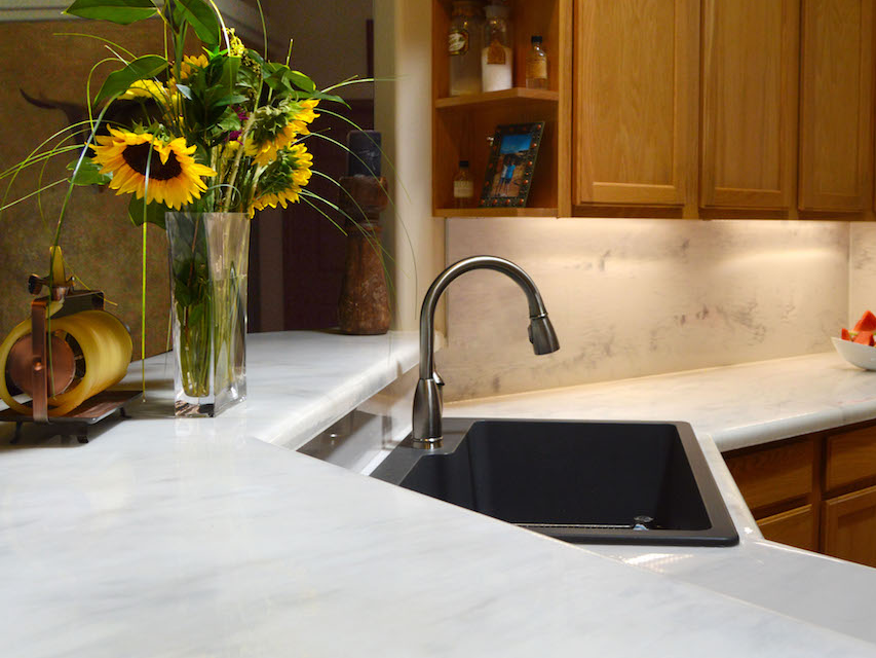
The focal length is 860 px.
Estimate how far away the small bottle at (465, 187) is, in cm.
208.6
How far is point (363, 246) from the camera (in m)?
1.938
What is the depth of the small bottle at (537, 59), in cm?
194.0
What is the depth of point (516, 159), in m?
1.995
